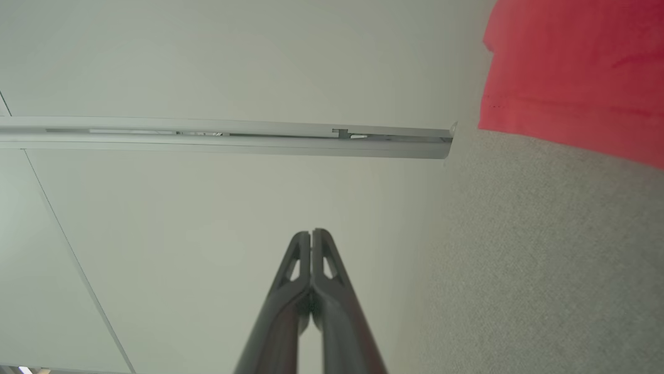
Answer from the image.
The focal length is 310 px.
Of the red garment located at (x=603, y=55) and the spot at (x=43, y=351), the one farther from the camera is the spot at (x=43, y=351).
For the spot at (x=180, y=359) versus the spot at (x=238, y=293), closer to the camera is the spot at (x=238, y=293).
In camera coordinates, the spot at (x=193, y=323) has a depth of 1004 mm.
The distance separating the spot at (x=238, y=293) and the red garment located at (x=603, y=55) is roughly 986 mm.
